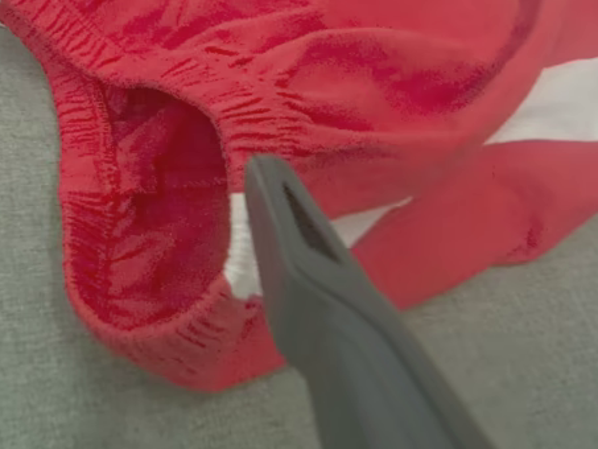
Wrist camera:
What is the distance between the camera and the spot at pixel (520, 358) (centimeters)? 23.4 cm
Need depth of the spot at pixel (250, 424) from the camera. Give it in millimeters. 177 mm
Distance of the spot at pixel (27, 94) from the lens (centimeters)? 20.9 cm
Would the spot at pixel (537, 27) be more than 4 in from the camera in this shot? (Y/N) Y
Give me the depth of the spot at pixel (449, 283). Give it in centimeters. 23.8 cm
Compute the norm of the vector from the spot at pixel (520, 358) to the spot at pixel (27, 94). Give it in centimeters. 18.5 cm
